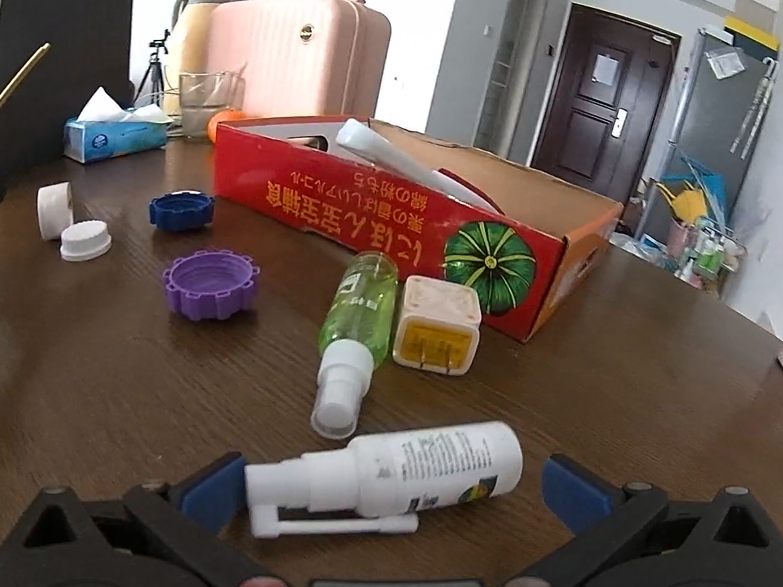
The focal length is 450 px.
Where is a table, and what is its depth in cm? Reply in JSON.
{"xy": [94, 399], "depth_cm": 16.6}
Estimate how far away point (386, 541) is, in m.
0.15
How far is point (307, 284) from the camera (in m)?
0.28
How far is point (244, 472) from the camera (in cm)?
13.0
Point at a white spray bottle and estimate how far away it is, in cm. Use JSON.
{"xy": [397, 480], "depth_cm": 14.1}
